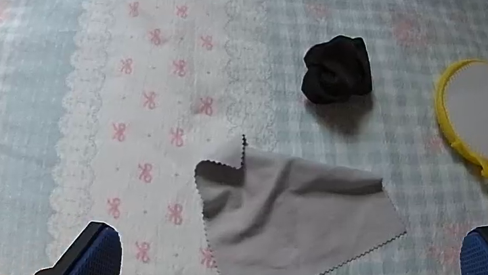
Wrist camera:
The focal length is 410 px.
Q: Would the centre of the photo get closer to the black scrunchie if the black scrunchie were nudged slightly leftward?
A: Yes.
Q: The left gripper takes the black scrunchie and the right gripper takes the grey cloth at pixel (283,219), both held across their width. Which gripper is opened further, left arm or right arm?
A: Right arm.
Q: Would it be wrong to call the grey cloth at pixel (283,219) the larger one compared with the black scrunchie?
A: No.
